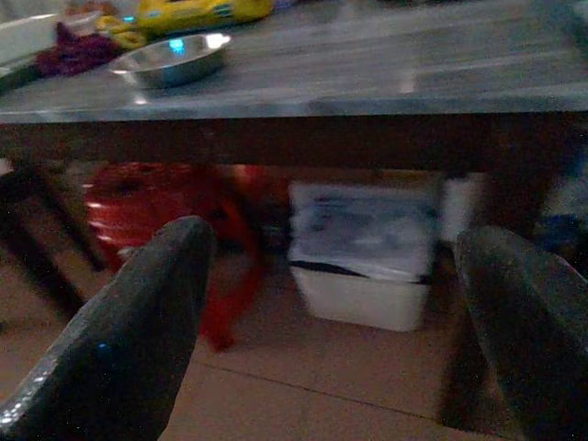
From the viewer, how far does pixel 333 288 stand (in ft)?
2.877

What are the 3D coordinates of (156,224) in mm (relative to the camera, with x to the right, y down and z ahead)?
(-286, 17, 776)

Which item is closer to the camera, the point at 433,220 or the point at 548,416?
the point at 548,416

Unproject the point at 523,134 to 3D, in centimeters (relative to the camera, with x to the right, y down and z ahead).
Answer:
(20.5, -7.3, 33.1)

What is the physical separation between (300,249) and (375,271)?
17.4 cm

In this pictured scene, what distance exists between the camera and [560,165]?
1.116 feet

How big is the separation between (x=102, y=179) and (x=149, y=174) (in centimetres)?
11.4

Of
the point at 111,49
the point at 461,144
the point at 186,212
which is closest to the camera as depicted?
the point at 461,144

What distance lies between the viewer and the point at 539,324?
6.7cm

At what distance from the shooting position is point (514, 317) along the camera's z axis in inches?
2.95

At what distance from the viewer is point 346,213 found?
90.7cm

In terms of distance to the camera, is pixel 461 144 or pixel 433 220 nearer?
pixel 461 144

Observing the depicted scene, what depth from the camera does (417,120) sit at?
354 millimetres

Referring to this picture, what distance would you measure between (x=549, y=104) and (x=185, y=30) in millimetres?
653

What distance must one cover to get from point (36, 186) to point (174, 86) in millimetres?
837

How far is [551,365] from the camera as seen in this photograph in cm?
6.5

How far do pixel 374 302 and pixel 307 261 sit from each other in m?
0.188

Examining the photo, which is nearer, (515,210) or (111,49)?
(515,210)

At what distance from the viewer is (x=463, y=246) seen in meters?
0.098

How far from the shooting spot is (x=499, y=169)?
1.191ft

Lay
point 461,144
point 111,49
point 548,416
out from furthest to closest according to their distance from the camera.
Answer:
point 111,49 → point 461,144 → point 548,416

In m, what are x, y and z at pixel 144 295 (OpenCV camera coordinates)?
(-0.026, 0.014, 0.065)

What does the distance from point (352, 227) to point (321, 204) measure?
0.399 ft
